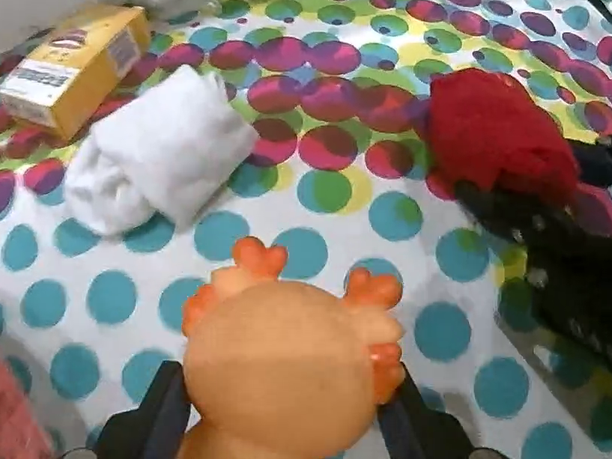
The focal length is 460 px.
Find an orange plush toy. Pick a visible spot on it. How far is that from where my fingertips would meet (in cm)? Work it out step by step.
Where the fingertips would meet: pixel (281, 368), depth ≈ 13.1 cm
Orange plush toy: pixel (291, 368), depth ≈ 10.0 cm
Forward = object depth − fingertip depth = 10.0 − 13.1 = -3.1 cm
Right of the fingertips ≈ 0.2 cm
Down from the fingertips ≈ -0.8 cm
Total distance = √(forward² + right² + down²) = √((-3.1)² + 0.2² + (-0.8)²) = 3.2 cm
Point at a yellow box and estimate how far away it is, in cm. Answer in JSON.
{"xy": [58, 87], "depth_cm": 20.8}
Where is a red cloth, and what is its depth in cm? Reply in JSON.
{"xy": [486, 135], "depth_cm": 15.8}
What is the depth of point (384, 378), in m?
0.104
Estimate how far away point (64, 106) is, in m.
0.212
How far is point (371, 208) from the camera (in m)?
0.199
